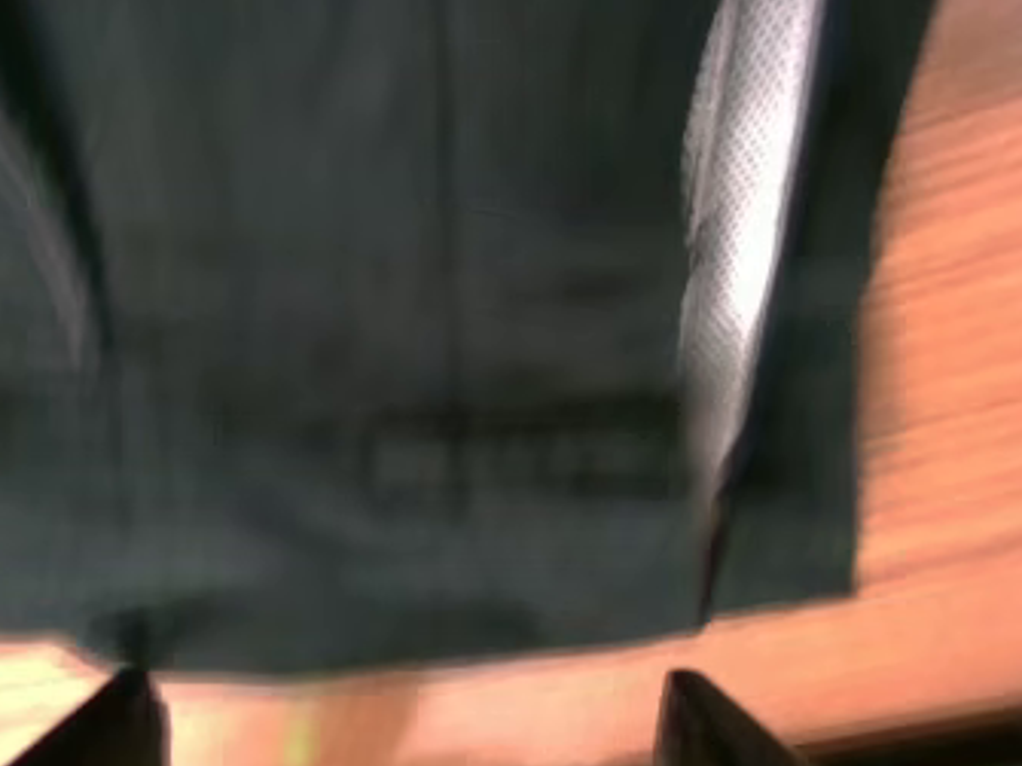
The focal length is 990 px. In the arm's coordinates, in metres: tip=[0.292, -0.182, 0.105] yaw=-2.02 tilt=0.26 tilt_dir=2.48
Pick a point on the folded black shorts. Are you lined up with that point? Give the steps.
Folded black shorts: pixel (205, 276)
Where the gripper would land: (452, 137)
Offset right in the image ~ -0.051 m
Offset up in the image ~ -0.034 m
Image right, in the arm's axes = (cos(yaw), sin(yaw)) = (cos(-2.02), sin(-2.02)) = (-0.434, -0.901)
Image up, in the arm's axes = (-sin(yaw), cos(yaw)) = (0.901, -0.434)
Move = offset right * image right + offset up * image up = -0.051 * (-0.434, -0.901) + (-0.034) * (0.901, -0.434) = (-0.009, 0.061) m
Goal = tip + move = (0.292, -0.182) + (-0.009, 0.061) = (0.283, -0.121) m
Length of the move = sqrt((-0.009)**2 + 0.061**2) = 0.062 m
Lined up (within 0.02 m)? 0.062 >= 0.02, so no
